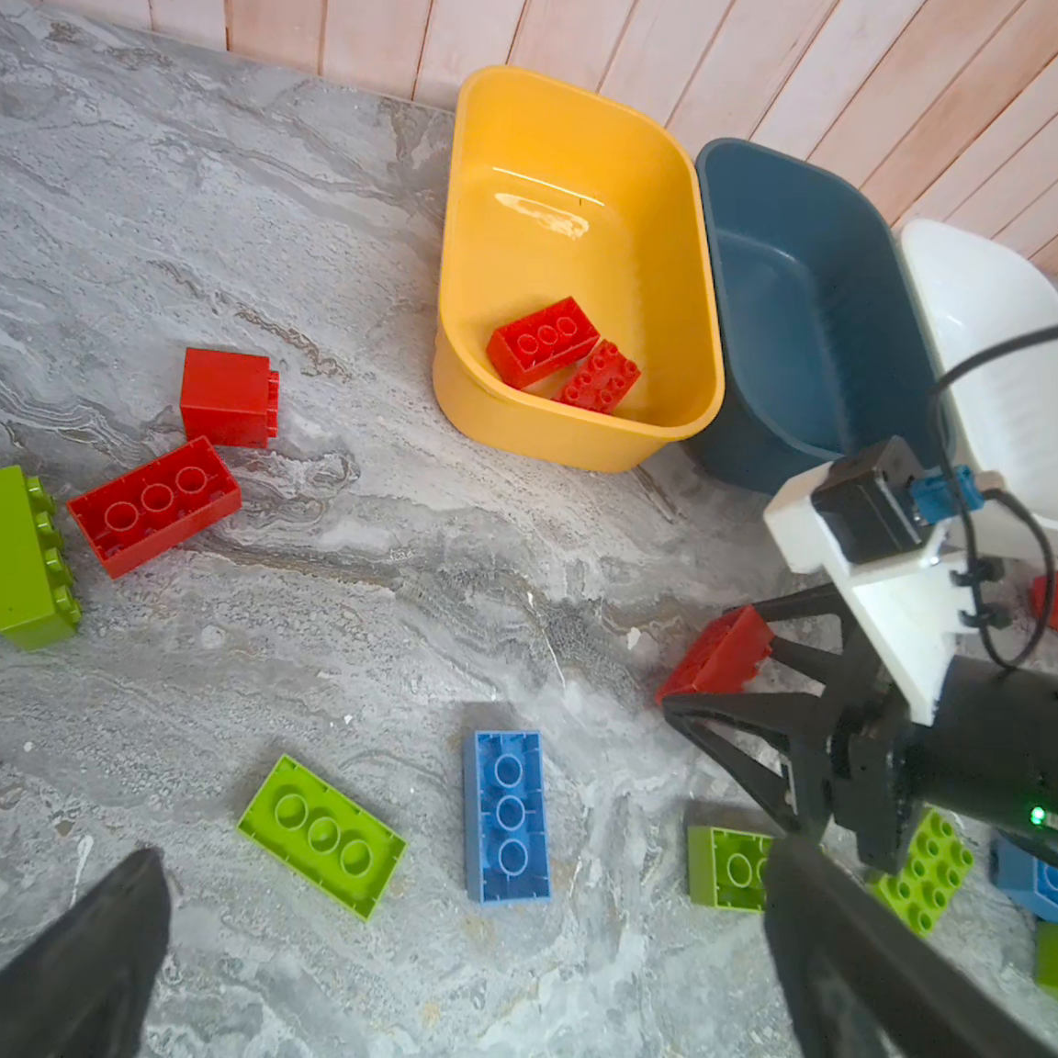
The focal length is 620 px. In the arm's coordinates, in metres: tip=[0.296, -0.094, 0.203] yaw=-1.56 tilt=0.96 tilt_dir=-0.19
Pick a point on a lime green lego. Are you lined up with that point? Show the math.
Lime green lego: at (28, 573)
Where the gripper would land, going straight down: (345, 853)
Offset right in the picture: about -0.132 m
Offset up in the picture: about 0.092 m
Picture right, in the arm's axes = (cos(yaw), sin(yaw)) = (cos(-1.56), sin(-1.56)) = (0.011, -1.000)
Picture up, in the arm's axes = (-sin(yaw), cos(yaw)) = (1.000, 0.011)
Move = offset right * picture right + offset up * picture up = -0.132 * (0.011, -1.000) + 0.092 * (1.000, 0.011) = (0.091, 0.133) m
New position = tip + move = (0.296, -0.094) + (0.091, 0.133) = (0.387, 0.039) m
Length of the move = sqrt(0.091^2 + 0.133^2) = 0.161 m
Lined up (within 0.02 m)? 0.161 >= 0.02, so no
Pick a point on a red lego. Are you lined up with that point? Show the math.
Red lego: at (174, 497)
Where the gripper would land, going straight down: (345, 853)
Offset right in the picture: about -0.090 m
Offset up in the picture: about 0.135 m
Picture right, in the arm's axes = (cos(yaw), sin(yaw)) = (cos(-1.56), sin(-1.56)) = (0.011, -1.000)
Picture up, in the arm's axes = (-sin(yaw), cos(yaw)) = (1.000, 0.011)
Move = offset right * picture right + offset up * picture up = -0.090 * (0.011, -1.000) + 0.135 * (1.000, 0.011) = (0.134, 0.091) m
New position = tip + move = (0.296, -0.094) + (0.134, 0.091) = (0.430, -0.003) m
Length of the move = sqrt(0.134^2 + 0.091^2) = 0.162 m
Lined up (within 0.02 m)? 0.162 >= 0.02, so no
